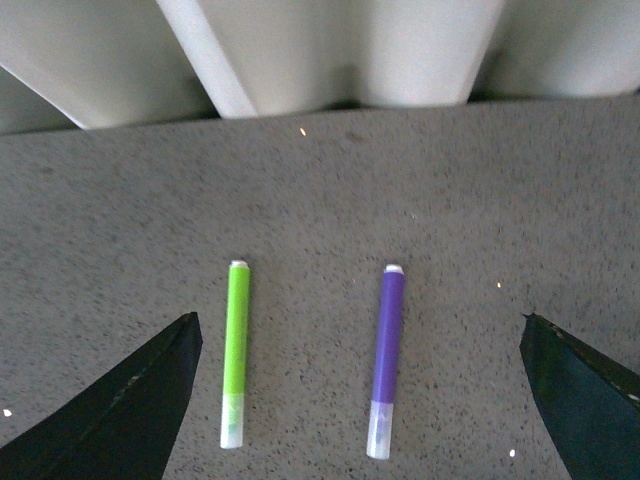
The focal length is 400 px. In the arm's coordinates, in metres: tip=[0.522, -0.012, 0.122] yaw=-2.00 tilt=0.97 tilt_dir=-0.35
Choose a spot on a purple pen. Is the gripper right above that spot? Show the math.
Purple pen: at (378, 442)
Spot straight below the gripper: (357, 396)
Gap right in the picture: about 0.013 m
Gap up in the picture: about -0.029 m
Picture right, in the arm's axes = (cos(yaw), sin(yaw)) = (cos(-2.00), sin(-2.00)) = (-0.416, -0.909)
Picture up, in the arm's axes = (-sin(yaw), cos(yaw)) = (0.909, -0.416)
Move = gap right * picture right + gap up * picture up = 0.013 * (-0.416, -0.909) + (-0.029) * (0.909, -0.416) = (-0.032, 0.000) m
Target = tip + move = (0.522, -0.012) + (-0.032, 0.000) = (0.490, -0.012) m
Distance to move = sqrt((-0.032)^2 + 0.000^2) = 0.032 m
Lined up (within 0.02 m)? 0.032 >= 0.02, so no
